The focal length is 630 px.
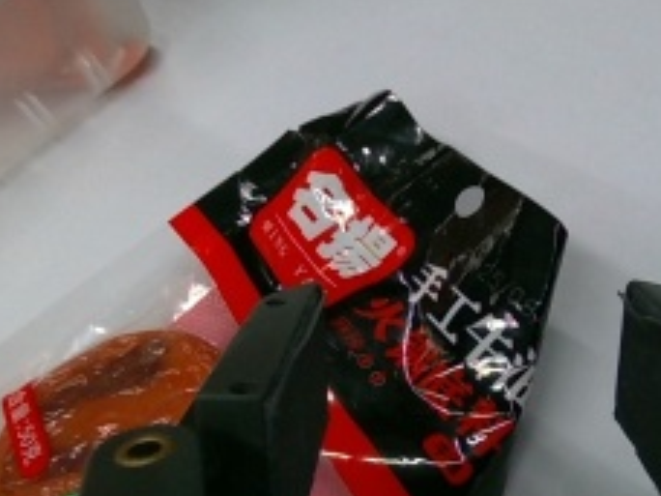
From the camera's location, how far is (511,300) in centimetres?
12.3

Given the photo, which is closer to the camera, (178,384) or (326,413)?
(326,413)

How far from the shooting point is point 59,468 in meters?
0.13

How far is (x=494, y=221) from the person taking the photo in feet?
0.44

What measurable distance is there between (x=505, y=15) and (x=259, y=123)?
0.302ft

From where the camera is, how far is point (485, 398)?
0.12 meters

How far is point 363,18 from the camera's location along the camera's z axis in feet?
0.79

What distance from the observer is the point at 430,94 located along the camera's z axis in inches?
7.97

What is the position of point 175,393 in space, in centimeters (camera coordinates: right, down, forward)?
(-3.1, 3.0, 13.5)

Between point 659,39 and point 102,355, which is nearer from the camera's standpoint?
point 102,355

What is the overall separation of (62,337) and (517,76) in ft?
0.51

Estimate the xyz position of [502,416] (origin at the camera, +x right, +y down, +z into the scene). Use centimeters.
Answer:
(3.3, 3.2, 11.5)

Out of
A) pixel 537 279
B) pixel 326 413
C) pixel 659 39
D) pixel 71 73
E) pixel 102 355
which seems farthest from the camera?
pixel 71 73

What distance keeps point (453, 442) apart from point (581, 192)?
3.17 inches

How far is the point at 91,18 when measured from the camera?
23.4 cm

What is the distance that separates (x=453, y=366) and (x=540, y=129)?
89 millimetres

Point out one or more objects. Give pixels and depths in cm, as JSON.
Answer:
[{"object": "red-and-black snack packet", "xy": [387, 329], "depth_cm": 13.3}]

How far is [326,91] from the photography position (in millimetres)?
220
